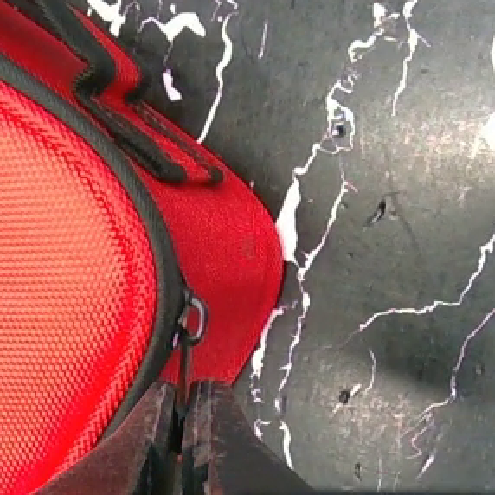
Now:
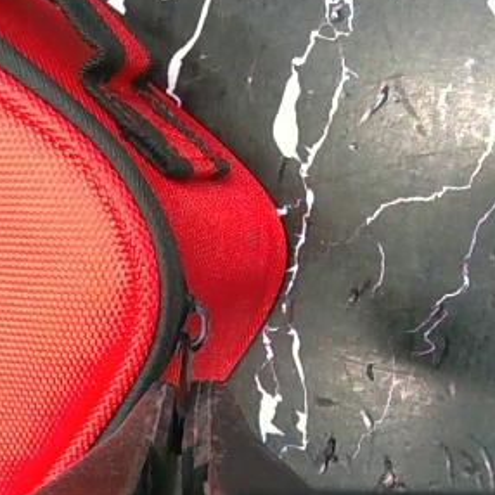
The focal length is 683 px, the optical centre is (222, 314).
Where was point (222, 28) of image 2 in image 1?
[227, 133]
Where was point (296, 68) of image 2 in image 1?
[298, 177]
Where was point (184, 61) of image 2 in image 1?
hidden
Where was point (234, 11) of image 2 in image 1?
[239, 118]
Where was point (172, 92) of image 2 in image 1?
hidden
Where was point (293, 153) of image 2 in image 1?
[291, 257]
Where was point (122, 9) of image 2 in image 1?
hidden
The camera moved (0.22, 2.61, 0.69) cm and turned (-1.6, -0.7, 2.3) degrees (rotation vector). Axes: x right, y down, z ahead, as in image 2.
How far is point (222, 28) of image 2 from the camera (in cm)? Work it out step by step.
In image 1: (227, 133)
Lens distortion: small
With the camera's turn undone = (227, 133) rotated by (1.6, 0.7, -2.3) degrees = (228, 112)
Shift in y = 112 - 28 = 84 px
Pixels from centre = 112 - 314 = -202 px
Depth = (focal length * move down - pixels from centre * move ahead) / shift = (683 * 2.61 - (-202) * 0.69) / 84 = (1782.63 - (-139.38)) / 84 = 1922.01 / 84 = 22.9 cm
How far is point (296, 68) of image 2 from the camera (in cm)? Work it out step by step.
In image 1: (298, 177)
Lens distortion: small
With the camera's turn undone = (298, 177) rotated by (1.6, 0.7, -2.3) degrees = (301, 154)
Shift in y = 154 - 68 = 86 px
Pixels from centre = 154 - 314 = -160 px
Depth = (focal length * move down - pixels from centre * move ahead) / shift = (683 * 2.61 - (-160) * 0.69) / 86 = (1782.63 - (-110.4)) / 86 = 1893.03 / 86 = 22.0 cm
